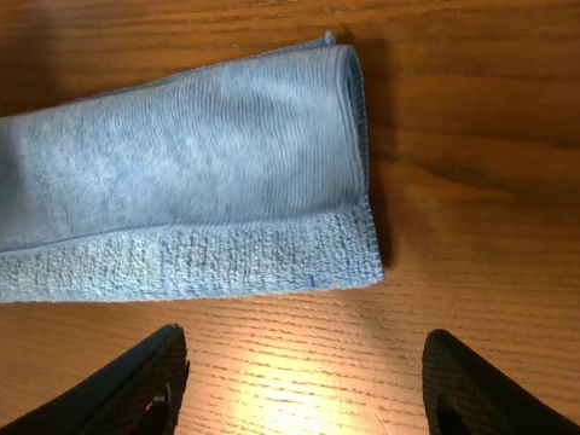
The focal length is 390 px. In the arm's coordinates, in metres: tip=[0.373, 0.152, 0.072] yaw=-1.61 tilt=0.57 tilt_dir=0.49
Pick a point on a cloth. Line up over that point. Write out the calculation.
Cloth: pixel (170, 189)
Where the gripper would land: (361, 305)
Gap right in the image ≈ -0.086 m
Gap up in the image ≈ 0.052 m
Image right, in the arm's axes = (cos(yaw), sin(yaw)) = (cos(-1.61), sin(-1.61)) = (-0.039, -0.999)
Image up, in the arm's axes = (-sin(yaw), cos(yaw)) = (0.999, -0.039)
Move = gap right × image right + gap up × image up = -0.086 × (-0.039, -0.999) + 0.052 × (0.999, -0.039) = (0.055, 0.084) m
Target = tip + move = (0.373, 0.152) + (0.055, 0.084) = (0.428, 0.236) m
Distance to move = √(0.055² + 0.084²) = 0.100 m
Lined up to begin with (within 0.02 m)? 0.100 ≥ 0.02, so no
